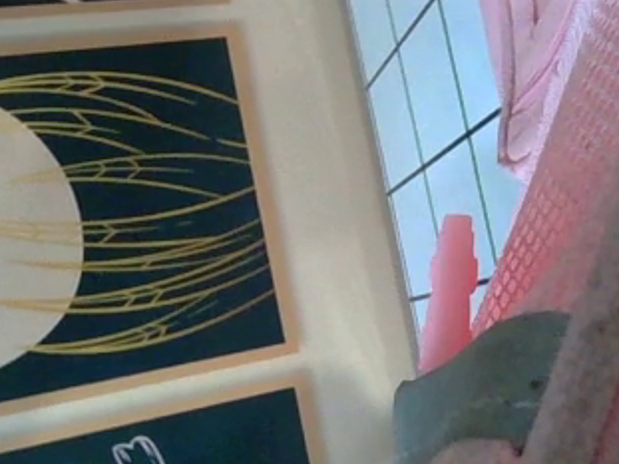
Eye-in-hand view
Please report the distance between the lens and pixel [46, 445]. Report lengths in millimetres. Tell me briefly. Close to 722 mm.
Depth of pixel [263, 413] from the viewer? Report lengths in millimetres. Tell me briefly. About 754 mm from the camera.
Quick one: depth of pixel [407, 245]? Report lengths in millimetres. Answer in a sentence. It's about 702 mm away.
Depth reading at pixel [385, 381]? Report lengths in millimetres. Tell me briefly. Estimated at 772 mm.
